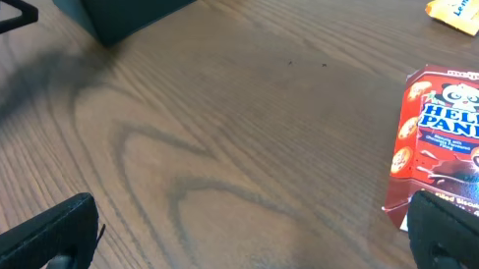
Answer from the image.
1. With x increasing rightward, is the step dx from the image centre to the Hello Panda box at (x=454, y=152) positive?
Yes
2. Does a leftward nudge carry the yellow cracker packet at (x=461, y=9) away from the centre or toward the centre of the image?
Toward the centre
